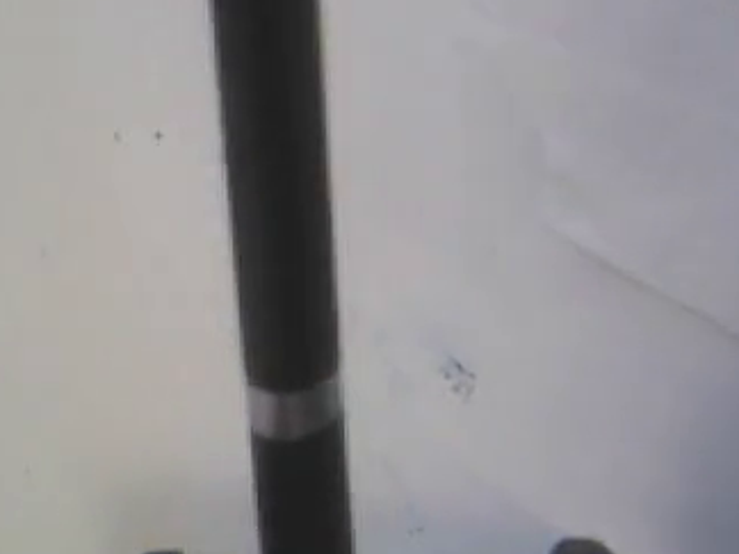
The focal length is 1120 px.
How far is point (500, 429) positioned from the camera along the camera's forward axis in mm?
152

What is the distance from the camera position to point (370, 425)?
180 millimetres

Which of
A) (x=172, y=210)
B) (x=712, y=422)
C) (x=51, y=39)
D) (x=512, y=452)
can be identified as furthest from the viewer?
(x=51, y=39)

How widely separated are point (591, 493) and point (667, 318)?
28mm

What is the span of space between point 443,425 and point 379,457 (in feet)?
0.068

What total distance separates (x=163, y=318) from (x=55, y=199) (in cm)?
6.4

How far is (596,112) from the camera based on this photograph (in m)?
0.126

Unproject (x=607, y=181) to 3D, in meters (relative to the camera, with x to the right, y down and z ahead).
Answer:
(0.027, -0.011, 0.127)

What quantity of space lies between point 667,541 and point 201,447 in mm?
134

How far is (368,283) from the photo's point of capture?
0.566 feet

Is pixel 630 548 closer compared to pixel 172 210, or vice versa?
pixel 630 548

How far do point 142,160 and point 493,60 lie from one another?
0.117m

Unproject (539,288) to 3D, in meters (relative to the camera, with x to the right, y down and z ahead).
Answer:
(0.021, 0.001, 0.140)

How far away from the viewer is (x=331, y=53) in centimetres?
16.8

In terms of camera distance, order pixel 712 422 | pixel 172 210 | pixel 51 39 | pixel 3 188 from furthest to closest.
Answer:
pixel 3 188
pixel 51 39
pixel 172 210
pixel 712 422

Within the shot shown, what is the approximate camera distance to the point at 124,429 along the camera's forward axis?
0.285m

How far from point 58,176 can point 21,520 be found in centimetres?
17.0

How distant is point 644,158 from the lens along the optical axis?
12.2 centimetres

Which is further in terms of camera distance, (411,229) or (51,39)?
(51,39)

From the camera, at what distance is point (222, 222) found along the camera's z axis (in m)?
0.211

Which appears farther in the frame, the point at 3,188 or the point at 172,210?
the point at 3,188

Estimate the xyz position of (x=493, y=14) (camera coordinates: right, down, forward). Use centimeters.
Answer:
(1.5, -3.1, 13.7)

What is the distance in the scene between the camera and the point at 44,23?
0.269m
